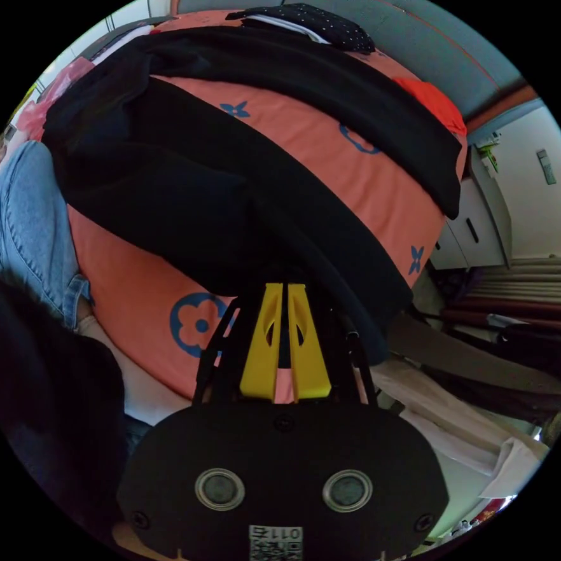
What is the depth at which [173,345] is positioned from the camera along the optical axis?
0.582ft

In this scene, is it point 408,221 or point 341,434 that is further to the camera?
point 408,221

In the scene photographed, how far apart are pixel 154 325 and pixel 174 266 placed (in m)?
0.074

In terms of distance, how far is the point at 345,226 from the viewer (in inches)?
7.48

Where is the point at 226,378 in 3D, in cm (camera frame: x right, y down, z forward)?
(-2.1, 3.8, 6.1)

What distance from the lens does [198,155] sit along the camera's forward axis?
0.166 meters

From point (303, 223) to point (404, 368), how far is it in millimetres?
675

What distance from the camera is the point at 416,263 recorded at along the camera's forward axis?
225 mm

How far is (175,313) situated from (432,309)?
1.413 meters

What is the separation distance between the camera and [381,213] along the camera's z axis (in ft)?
0.676

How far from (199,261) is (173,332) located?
0.290 feet

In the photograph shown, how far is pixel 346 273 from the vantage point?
0.645 ft

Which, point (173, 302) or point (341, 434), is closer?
point (341, 434)

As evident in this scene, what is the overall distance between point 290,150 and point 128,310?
0.280 metres

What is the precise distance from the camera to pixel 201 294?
7.08 inches

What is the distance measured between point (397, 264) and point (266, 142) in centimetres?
23.1

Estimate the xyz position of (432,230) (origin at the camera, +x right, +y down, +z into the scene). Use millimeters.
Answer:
(256, -85, 230)

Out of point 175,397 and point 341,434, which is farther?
point 175,397

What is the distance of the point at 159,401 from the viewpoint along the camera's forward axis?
161mm

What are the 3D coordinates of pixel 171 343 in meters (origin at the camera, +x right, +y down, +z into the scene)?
(-0.127, 0.073, 0.177)

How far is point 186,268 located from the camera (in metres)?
0.175
